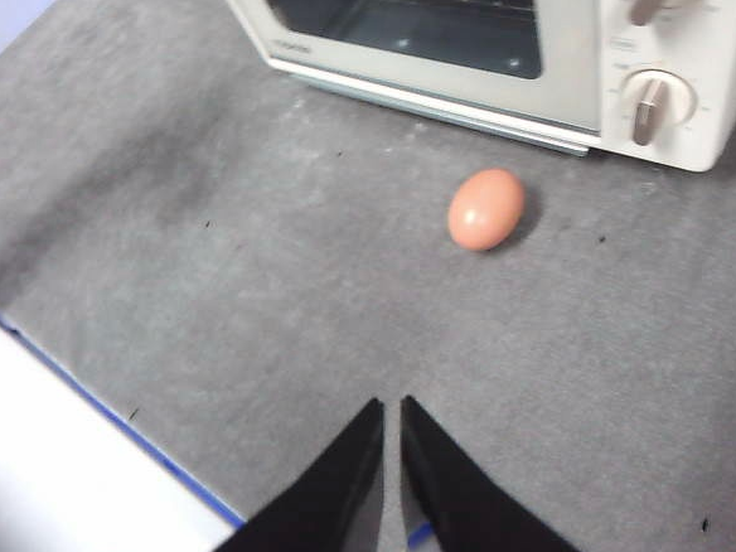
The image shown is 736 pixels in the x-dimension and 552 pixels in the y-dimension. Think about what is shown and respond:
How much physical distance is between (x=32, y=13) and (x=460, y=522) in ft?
2.973

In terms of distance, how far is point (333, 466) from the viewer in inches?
3.54

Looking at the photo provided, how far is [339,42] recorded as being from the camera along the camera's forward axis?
434mm

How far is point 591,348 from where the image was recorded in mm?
319

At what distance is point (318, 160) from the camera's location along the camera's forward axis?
1.533ft

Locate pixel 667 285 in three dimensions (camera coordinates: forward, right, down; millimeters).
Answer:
(322, 172, 5)

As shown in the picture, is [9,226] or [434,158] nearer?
[434,158]

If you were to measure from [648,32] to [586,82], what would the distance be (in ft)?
0.176

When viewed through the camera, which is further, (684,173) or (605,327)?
(684,173)

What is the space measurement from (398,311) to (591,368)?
0.123 m

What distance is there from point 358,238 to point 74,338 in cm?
23.9

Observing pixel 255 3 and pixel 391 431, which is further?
pixel 255 3

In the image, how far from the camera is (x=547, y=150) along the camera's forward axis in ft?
1.302

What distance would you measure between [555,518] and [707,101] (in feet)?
0.727

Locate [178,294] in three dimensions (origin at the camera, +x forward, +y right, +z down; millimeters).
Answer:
(445, -146, 14)

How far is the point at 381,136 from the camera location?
458mm

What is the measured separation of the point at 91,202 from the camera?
1.758ft

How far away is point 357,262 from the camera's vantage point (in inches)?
15.90

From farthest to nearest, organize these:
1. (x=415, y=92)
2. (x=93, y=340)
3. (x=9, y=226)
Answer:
(x=9, y=226) > (x=93, y=340) > (x=415, y=92)

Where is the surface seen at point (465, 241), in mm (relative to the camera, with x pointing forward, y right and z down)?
(354, 61, -22)

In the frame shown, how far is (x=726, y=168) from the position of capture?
345 millimetres

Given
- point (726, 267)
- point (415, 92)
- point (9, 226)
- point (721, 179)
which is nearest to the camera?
point (726, 267)
